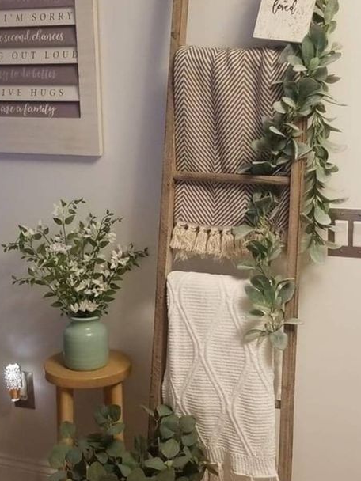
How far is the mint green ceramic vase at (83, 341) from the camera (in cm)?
212.3
